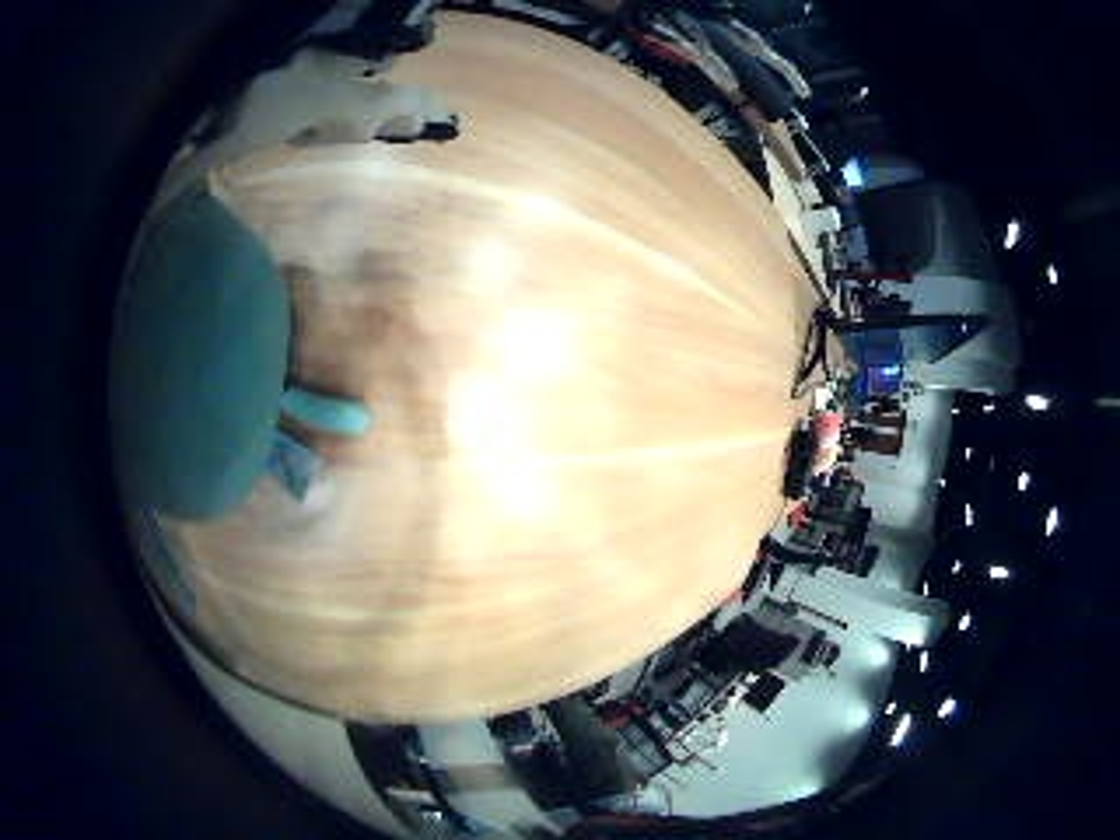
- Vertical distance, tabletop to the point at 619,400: 0 cm
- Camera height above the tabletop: 15 cm
